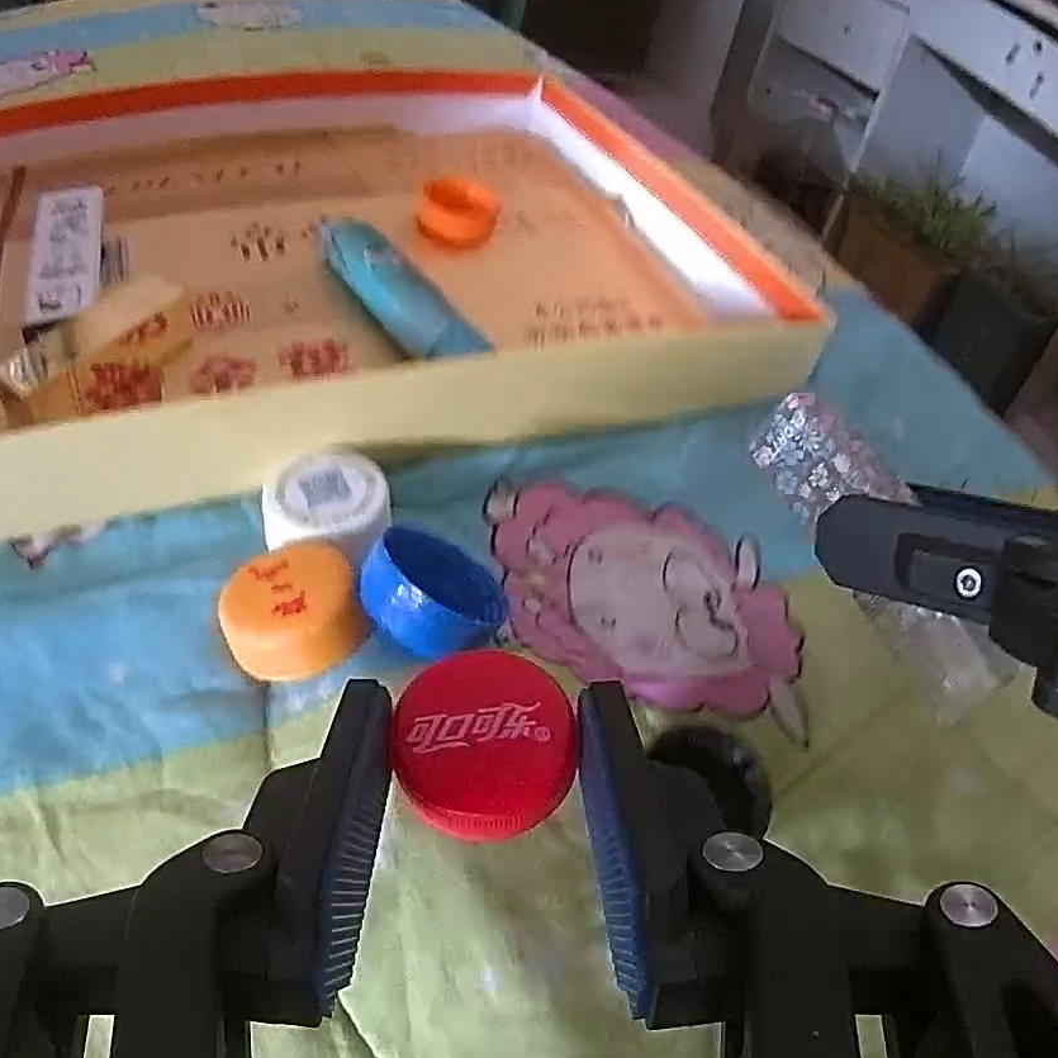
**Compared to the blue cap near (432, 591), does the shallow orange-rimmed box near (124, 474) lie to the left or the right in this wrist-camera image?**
left

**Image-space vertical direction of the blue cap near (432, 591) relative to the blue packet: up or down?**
down

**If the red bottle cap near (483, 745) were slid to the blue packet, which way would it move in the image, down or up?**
up

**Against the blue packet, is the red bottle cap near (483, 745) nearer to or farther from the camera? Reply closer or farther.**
closer

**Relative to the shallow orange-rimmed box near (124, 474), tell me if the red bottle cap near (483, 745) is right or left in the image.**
right

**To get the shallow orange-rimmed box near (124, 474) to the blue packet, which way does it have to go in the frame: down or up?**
up

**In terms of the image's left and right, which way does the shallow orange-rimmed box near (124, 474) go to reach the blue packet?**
right

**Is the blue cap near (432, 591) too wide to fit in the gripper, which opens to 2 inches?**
no

